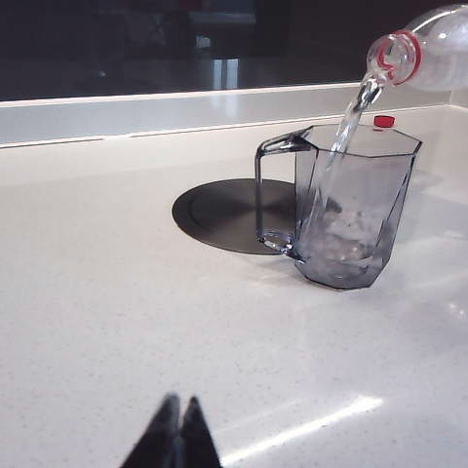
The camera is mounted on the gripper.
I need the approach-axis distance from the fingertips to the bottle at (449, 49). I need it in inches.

~9.8 inches.

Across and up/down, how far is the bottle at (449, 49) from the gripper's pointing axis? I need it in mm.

Right by 153 millimetres and up by 45 millimetres.

